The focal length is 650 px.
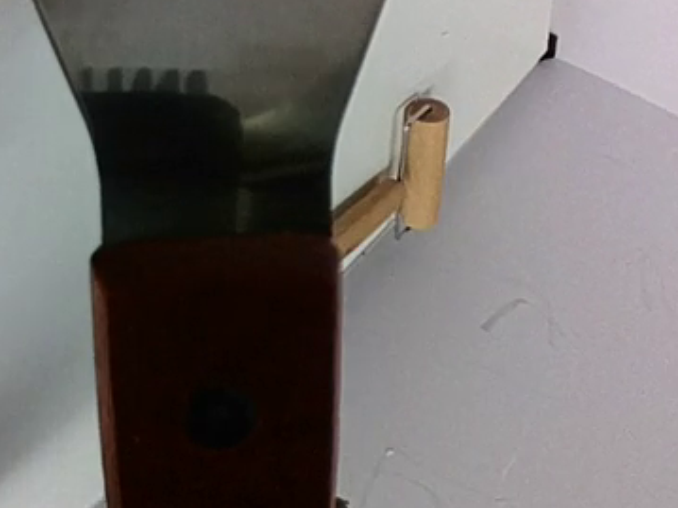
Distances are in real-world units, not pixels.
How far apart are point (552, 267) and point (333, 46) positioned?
502 mm

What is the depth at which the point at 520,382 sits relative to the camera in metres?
0.479

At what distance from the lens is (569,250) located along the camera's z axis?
54.1cm

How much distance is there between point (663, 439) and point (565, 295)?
143mm

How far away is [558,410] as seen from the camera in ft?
1.523

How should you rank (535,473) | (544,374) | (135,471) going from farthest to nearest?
(544,374)
(535,473)
(135,471)

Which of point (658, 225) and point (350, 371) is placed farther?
point (658, 225)

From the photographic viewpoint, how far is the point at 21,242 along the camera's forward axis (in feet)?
0.817

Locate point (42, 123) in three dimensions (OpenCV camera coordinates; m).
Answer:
(-0.114, -0.050, 0.228)

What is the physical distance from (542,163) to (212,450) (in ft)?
1.906

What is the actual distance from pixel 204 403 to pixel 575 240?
53.3cm

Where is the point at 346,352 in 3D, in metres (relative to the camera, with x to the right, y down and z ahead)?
(0.007, 0.076, 0.501)

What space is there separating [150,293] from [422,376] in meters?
0.445

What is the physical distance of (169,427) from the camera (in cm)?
6.1

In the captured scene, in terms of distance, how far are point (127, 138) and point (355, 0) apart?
0.093ft

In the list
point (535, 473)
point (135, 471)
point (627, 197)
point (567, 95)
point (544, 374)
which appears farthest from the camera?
point (567, 95)

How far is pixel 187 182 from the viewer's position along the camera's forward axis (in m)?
0.065

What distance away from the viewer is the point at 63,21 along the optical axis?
0.060 meters

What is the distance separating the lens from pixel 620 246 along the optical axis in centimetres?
53.9

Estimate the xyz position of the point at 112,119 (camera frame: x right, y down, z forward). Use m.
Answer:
(-0.023, -0.014, 0.062)

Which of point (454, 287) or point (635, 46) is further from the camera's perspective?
point (635, 46)

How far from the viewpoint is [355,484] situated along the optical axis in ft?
1.458

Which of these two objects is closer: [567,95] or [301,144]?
[301,144]
